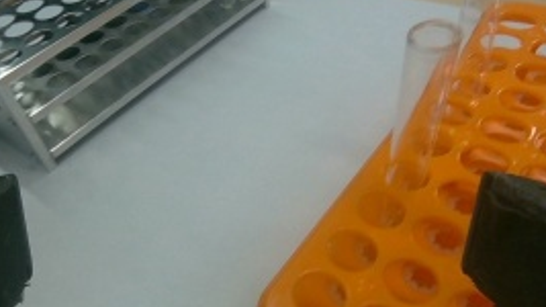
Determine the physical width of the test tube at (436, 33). ~14mm
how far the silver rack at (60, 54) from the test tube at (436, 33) ~233mm
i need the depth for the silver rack ~289mm
